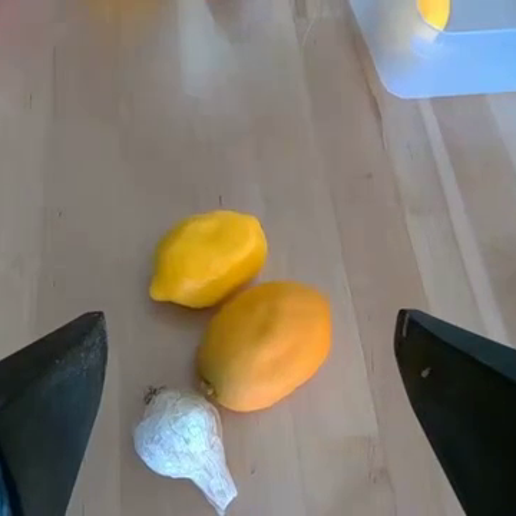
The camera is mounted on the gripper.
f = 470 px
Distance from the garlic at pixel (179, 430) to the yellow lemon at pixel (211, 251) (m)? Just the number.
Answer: 0.088
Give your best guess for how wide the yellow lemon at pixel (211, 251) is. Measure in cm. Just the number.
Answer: 5.6
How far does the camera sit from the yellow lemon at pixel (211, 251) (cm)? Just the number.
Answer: 24.1
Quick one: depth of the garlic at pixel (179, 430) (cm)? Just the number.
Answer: 21.0
